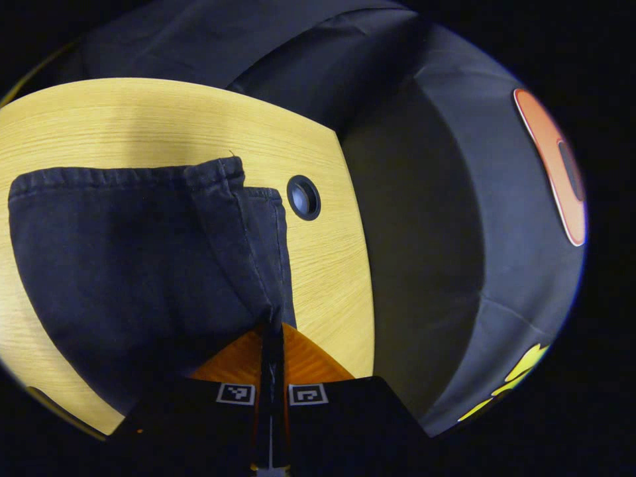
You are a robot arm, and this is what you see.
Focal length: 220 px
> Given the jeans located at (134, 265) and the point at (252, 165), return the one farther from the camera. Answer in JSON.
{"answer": "point at (252, 165)"}
